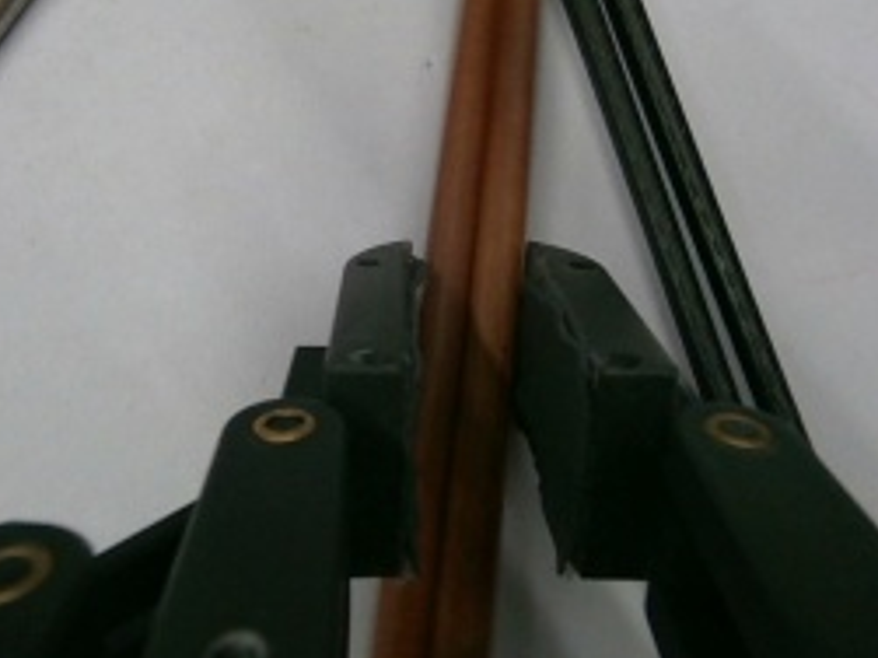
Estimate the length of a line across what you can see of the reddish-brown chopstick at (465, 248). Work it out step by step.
Physical size ≈ 1.1 cm
Edge pixels: (428, 243), (518, 255)
Apparent size = √((518 − 428)² + (255 − 243)²) = 91 px
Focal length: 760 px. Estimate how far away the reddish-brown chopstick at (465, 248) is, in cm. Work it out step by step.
Depth = focal length × physical size ÷ apparent size = 760 × 1.1 ÷ 91 = 9.2 cm
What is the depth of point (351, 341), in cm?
7.4
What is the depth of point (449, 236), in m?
0.094
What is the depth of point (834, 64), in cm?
12.5
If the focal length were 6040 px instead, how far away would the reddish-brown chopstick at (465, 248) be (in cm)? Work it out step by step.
Depth = focal length × physical size ÷ apparent size = 6040 × 1.1 ÷ 91 = 73.0 cm
